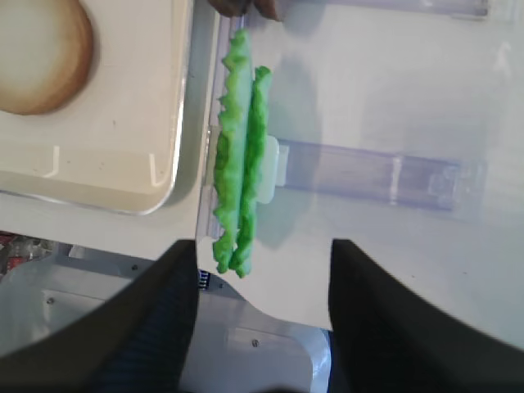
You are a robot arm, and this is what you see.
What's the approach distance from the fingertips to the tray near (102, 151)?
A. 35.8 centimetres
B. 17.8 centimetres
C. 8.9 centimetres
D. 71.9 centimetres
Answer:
B
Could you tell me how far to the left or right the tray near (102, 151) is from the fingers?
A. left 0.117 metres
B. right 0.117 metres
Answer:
A
